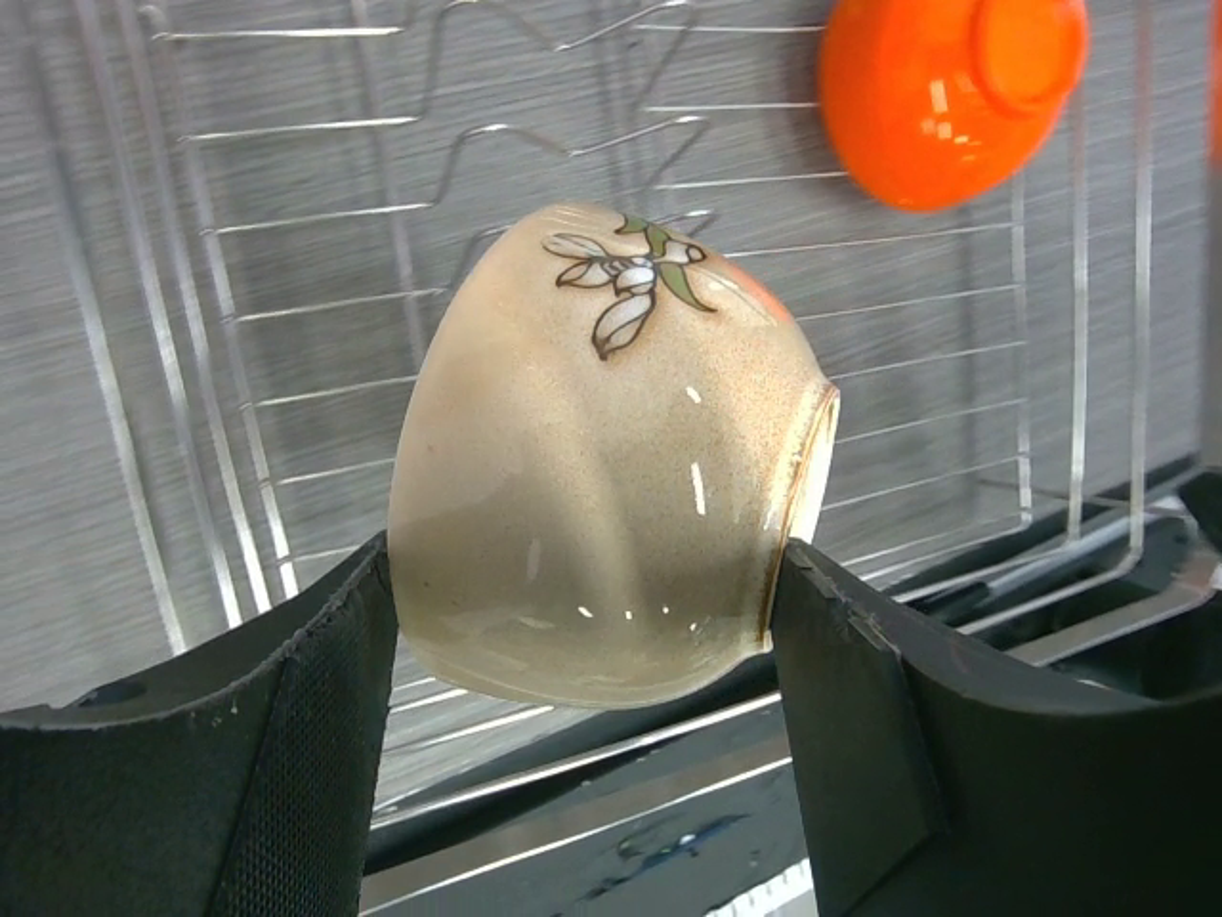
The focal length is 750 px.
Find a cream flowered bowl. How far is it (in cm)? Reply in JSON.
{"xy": [613, 459], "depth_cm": 12.4}
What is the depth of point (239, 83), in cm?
26.7
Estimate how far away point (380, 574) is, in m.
0.130
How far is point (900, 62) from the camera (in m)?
0.288
